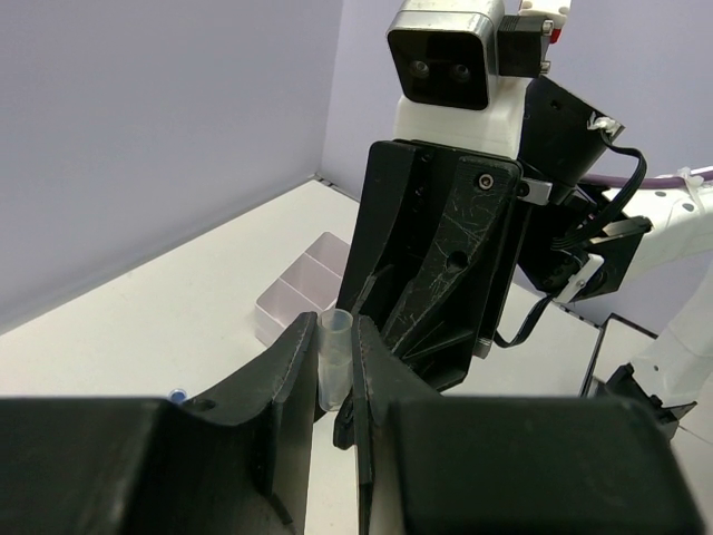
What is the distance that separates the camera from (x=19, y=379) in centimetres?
55.1

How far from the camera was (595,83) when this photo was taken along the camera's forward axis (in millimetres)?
682

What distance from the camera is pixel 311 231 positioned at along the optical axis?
2.926 feet

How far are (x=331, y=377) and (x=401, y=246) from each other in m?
0.07

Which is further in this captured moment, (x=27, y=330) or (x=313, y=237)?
(x=313, y=237)

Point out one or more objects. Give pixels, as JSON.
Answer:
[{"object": "tiny clear bottle", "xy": [334, 362]}]

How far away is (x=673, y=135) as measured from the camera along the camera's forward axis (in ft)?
2.16

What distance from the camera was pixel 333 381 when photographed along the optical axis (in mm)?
153

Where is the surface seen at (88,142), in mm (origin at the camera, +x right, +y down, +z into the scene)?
(-360, -180, 587)

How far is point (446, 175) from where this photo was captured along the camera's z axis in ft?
0.62

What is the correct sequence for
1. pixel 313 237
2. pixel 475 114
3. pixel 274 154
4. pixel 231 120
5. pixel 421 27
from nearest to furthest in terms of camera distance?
pixel 421 27, pixel 475 114, pixel 231 120, pixel 313 237, pixel 274 154

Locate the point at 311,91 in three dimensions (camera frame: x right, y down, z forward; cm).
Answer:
(-8.8, -38.8, 92.4)

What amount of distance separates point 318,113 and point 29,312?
0.68m

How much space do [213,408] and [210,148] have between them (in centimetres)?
78.3

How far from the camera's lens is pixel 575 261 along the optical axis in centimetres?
26.9

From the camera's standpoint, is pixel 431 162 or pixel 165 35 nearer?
pixel 431 162

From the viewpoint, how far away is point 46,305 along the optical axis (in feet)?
2.14

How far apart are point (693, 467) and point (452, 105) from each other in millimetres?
703
